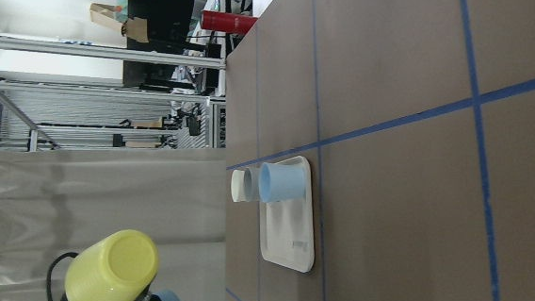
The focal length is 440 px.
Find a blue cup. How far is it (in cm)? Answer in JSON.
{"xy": [283, 181], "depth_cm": 81.1}
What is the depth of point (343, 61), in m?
0.740
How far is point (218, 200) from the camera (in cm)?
209.4
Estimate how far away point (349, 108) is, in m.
0.711
